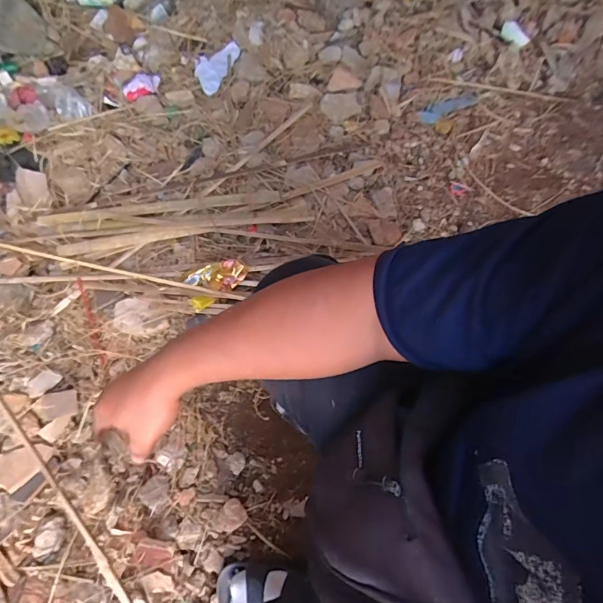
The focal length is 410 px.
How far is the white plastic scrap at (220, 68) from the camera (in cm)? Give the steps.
Endpoints: (234, 41), (203, 91)
True size ~ 16.7 cm
Size in pixels = sqrt((234 - 203)**2 + (91 - 41)**2) = 59 px
Depth = focal length * true size / size in pixels = 410 * 16.7 / 59 = 116.1 cm
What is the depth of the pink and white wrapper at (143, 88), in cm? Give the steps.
Endpoints: (122, 91), (160, 78)
True size ~ 11.0 cm
Size in pixels = sqrt((160 - 122)**2 + (91 - 78)**2) = 40 px
Depth = focal length * true size / size in pixels = 410 * 11.0 / 40 = 112.8 cm
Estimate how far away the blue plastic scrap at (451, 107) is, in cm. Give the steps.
Endpoints: (419, 121), (474, 93)
True size ~ 16.8 cm
Size in pixels = sqrt((474 - 419)**2 + (121 - 93)**2) = 62 px
Depth = focal length * true size / size in pixels = 410 * 16.8 / 62 = 111.1 cm
